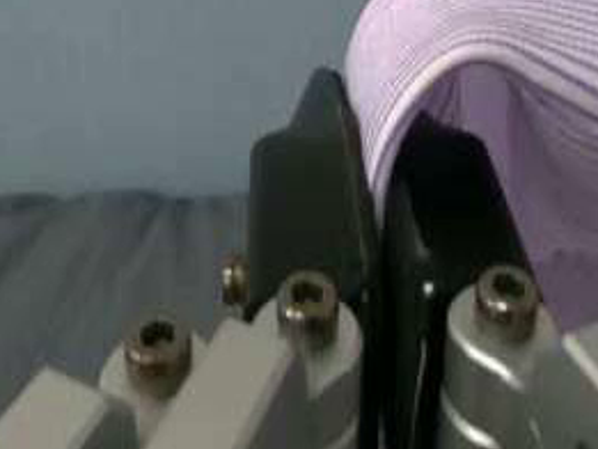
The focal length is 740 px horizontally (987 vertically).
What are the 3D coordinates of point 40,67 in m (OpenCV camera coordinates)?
(-0.207, -0.094, 0.581)

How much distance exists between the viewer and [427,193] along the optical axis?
4.40 inches

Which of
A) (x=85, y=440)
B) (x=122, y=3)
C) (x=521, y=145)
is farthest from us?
(x=122, y=3)

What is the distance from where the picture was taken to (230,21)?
519 millimetres

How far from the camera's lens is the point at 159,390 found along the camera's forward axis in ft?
0.295

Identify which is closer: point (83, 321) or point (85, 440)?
point (85, 440)

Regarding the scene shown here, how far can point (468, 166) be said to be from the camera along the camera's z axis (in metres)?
0.117

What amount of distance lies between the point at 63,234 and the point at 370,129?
1.718 ft

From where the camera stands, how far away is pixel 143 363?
9.0 cm

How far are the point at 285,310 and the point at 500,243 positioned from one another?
0.031 meters

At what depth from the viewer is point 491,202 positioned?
111 millimetres

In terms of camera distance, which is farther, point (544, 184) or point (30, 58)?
point (30, 58)

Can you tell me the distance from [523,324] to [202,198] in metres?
0.517

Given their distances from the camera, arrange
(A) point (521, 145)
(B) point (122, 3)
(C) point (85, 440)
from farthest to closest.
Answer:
(B) point (122, 3), (A) point (521, 145), (C) point (85, 440)

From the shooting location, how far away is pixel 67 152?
24.57 inches

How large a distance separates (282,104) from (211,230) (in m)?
0.090

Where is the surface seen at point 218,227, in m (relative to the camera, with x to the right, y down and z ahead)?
(-0.061, 0.001, 0.564)

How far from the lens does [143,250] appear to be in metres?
0.565

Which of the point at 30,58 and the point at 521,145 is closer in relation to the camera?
the point at 521,145

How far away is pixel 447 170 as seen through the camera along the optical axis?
0.116 metres

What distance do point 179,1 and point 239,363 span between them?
18.17 inches

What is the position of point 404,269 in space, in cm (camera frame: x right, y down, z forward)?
(1.5, 0.4, 10.4)
